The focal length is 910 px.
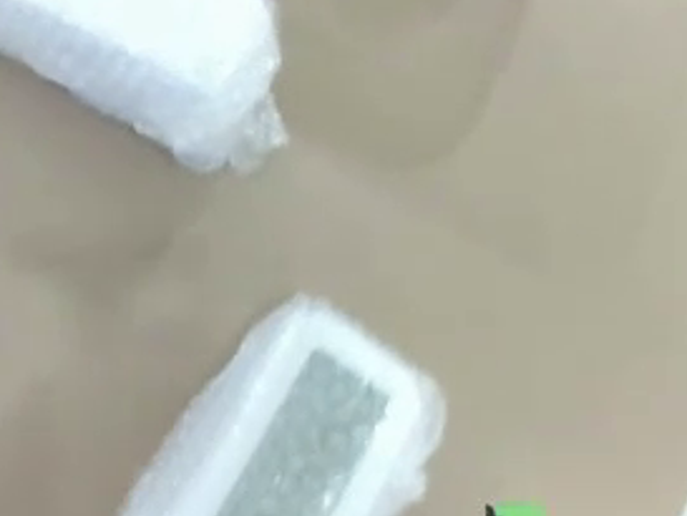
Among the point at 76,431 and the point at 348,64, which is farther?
the point at 348,64

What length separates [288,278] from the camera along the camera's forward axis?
42.3 cm

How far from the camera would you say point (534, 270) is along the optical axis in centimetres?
45.3

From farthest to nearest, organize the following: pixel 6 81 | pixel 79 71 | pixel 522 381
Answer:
pixel 522 381
pixel 6 81
pixel 79 71

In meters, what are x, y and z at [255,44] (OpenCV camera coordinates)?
(-0.033, -0.084, 0.353)

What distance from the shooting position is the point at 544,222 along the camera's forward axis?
458mm

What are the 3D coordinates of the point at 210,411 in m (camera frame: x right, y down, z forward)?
(-0.052, 0.061, 0.357)

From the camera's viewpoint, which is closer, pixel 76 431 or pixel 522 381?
pixel 76 431

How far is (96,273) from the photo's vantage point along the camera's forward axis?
40.3 cm

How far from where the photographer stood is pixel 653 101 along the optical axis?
0.48 metres

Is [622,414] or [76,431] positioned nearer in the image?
[76,431]

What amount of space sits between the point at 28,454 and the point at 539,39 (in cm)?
33.1

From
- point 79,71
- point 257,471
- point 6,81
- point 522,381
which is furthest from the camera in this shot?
point 522,381

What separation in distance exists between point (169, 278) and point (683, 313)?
26.9 centimetres

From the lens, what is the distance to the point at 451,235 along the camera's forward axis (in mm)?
445

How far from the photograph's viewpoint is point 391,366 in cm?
37.7

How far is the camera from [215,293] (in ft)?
1.36

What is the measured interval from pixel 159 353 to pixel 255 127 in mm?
113

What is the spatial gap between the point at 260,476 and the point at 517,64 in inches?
10.03

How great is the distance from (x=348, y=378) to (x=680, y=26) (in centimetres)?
29.8

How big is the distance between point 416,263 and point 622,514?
0.17 metres

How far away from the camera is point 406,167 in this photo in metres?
0.45

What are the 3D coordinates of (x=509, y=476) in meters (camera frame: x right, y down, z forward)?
(0.083, 0.105, 0.434)
